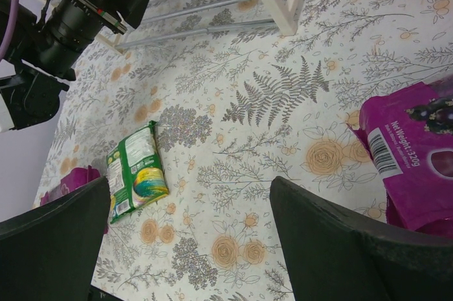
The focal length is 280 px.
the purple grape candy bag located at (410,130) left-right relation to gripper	Right.
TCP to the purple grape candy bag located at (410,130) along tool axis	7 cm.
